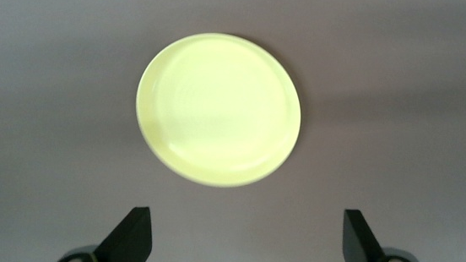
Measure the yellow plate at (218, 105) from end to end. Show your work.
Actual size: about 18.4 cm
Opposite edges: (137, 110), (300, 110)
Apparent size = 300 - 137 = 163 px
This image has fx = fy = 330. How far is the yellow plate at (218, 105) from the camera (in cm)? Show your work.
Depth = focal length * actual size / apparent size = 330 * 18.4 / 163 = 37.3 cm
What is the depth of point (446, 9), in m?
0.321
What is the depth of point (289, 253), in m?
0.451
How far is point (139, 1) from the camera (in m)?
0.337
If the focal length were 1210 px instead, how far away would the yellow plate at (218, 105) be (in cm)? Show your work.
Depth = focal length * actual size / apparent size = 1210 * 18.4 / 163 = 136.6 cm
